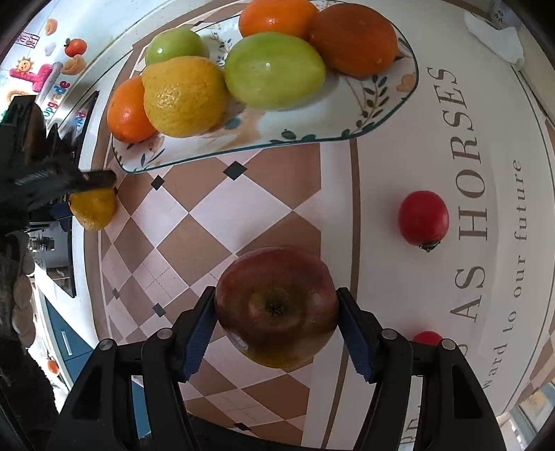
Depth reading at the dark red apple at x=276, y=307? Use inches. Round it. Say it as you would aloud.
Three inches
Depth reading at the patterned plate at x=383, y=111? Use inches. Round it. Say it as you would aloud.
Four inches
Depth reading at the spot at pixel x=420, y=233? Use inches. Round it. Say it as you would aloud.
Four inches
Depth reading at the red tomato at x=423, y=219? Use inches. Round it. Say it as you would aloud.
Four inches
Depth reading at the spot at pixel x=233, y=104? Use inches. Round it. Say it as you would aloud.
Six inches
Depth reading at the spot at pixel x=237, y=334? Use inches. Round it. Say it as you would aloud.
Three inches
